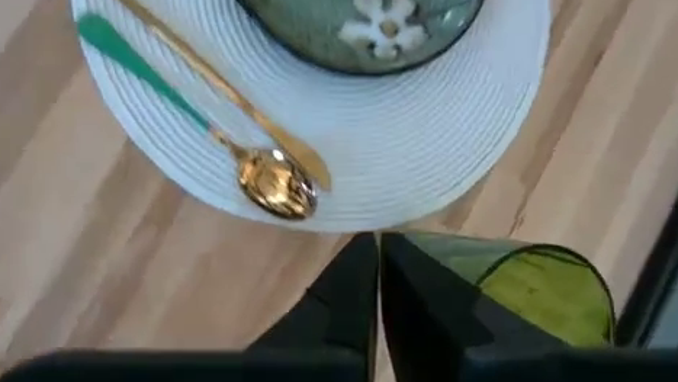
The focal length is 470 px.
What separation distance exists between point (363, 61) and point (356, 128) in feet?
0.17

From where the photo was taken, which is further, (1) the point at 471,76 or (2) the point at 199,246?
(1) the point at 471,76

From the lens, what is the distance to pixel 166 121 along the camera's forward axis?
0.33 meters

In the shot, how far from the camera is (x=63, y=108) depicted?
1.023 feet

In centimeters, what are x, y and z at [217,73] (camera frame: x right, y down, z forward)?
(-8.7, -8.4, 33.3)

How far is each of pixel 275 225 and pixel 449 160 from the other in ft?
0.49

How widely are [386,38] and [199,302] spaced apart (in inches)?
9.43

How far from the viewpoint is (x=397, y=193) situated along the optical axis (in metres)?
0.37

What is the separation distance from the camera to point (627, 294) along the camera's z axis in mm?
442

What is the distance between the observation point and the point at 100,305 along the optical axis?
32.6 cm

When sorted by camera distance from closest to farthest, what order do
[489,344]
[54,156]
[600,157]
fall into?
1. [489,344]
2. [54,156]
3. [600,157]

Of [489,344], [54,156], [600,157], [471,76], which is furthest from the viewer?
[600,157]

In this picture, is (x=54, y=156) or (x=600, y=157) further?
(x=600, y=157)

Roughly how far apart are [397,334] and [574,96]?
398 mm

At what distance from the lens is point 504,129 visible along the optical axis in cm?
39.8

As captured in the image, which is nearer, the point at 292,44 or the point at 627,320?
the point at 292,44

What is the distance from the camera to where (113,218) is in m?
0.32

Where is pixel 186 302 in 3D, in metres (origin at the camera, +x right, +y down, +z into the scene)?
(-0.110, 0.080, 0.340)

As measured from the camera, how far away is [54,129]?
0.31m

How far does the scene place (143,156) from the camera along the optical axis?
1.070 feet

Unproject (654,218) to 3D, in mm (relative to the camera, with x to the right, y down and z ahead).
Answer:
(296, 26, 445)

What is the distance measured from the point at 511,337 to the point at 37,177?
33.7cm

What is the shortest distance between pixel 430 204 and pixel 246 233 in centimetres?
14.7
